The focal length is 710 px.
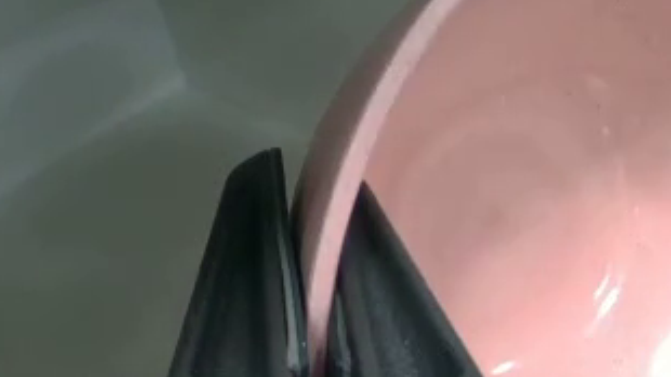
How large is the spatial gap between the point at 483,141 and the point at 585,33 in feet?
0.091

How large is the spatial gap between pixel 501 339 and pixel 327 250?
0.087 m

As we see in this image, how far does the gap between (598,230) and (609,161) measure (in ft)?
0.052

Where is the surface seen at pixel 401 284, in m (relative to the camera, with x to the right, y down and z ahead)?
(0.008, 0.012, 0.089)

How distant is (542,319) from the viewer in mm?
166

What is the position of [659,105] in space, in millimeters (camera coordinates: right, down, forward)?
(67, -17, 162)

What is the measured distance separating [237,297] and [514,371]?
0.096 m

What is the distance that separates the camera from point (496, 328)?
162mm

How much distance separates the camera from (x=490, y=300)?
0.526ft

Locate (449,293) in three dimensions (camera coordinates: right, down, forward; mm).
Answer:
(23, 22, 154)

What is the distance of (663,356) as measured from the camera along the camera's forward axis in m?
0.170

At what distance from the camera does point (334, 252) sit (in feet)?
0.290

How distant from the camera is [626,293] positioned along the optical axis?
0.172 m

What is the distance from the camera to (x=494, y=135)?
15.2 centimetres

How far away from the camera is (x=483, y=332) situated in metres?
0.161

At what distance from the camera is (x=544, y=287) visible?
0.166 metres
